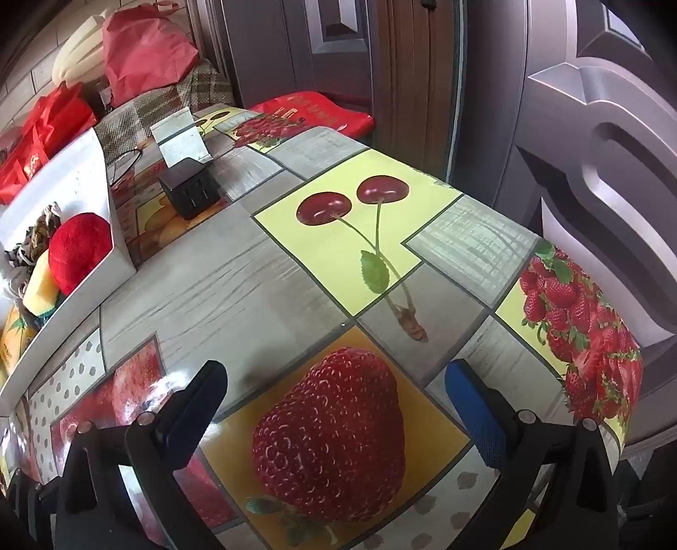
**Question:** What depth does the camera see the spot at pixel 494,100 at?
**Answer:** 25.9 centimetres.

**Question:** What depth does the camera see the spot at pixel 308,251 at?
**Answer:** 15.9 centimetres.

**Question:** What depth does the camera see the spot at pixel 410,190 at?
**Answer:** 17.8 centimetres.

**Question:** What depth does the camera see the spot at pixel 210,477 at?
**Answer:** 8.8 centimetres.

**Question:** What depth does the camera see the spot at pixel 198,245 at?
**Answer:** 18.2 centimetres.

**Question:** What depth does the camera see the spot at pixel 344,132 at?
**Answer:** 48.8 centimetres.

